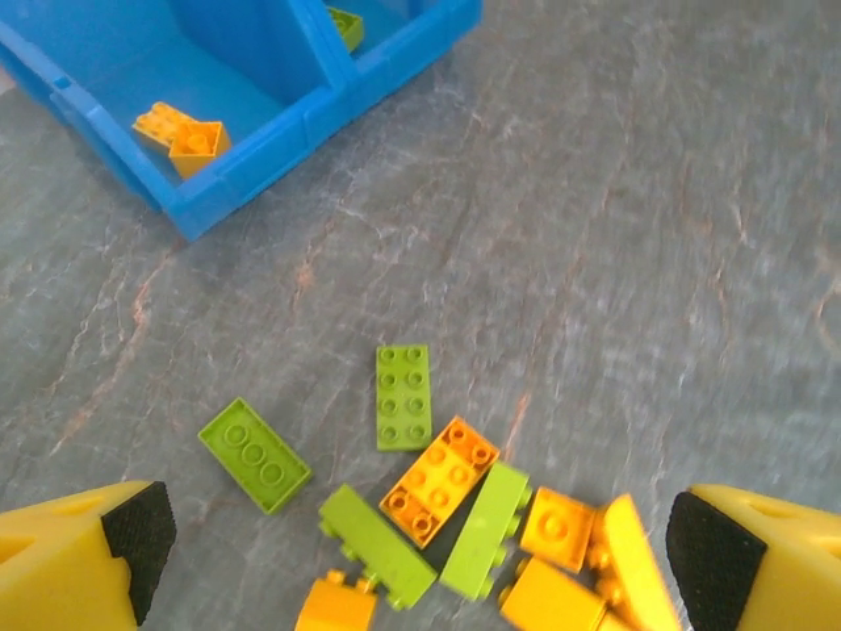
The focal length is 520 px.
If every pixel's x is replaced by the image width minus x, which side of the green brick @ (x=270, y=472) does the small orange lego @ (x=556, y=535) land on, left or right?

Left.

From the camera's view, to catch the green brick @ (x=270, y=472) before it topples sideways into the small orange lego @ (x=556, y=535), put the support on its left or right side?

Right.

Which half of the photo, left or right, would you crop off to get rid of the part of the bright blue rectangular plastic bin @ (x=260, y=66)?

Left.

